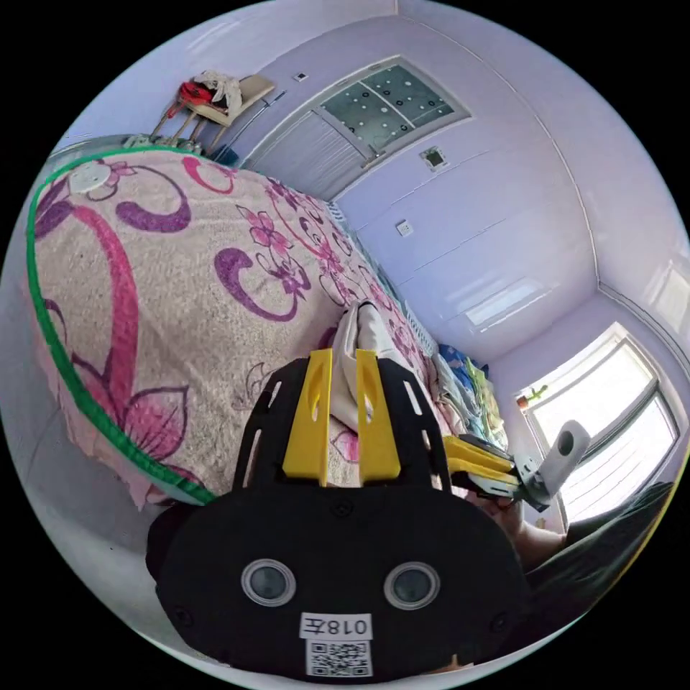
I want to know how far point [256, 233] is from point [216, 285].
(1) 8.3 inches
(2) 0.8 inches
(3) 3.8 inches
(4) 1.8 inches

1

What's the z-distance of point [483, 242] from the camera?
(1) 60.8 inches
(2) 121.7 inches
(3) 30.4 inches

1

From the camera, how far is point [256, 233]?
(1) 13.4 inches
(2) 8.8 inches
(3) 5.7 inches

1

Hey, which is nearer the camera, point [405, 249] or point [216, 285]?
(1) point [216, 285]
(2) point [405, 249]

1

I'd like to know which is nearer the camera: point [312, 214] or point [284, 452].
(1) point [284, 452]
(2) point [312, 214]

1

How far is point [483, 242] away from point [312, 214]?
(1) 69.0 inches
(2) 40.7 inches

1

